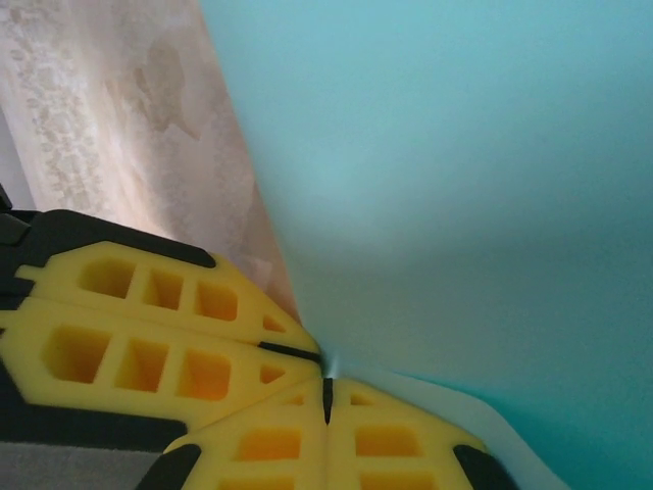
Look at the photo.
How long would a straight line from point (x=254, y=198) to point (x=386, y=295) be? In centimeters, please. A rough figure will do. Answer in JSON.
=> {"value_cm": 5}
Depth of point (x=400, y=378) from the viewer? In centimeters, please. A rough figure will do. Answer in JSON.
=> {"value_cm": 8}
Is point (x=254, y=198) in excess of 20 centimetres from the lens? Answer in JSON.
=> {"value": false}
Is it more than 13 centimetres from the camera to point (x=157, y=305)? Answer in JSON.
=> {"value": false}
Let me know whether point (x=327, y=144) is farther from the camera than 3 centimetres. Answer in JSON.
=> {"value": true}
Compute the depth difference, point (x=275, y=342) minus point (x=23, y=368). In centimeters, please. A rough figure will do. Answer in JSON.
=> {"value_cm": 3}
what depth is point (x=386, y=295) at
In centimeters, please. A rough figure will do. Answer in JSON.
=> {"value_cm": 8}
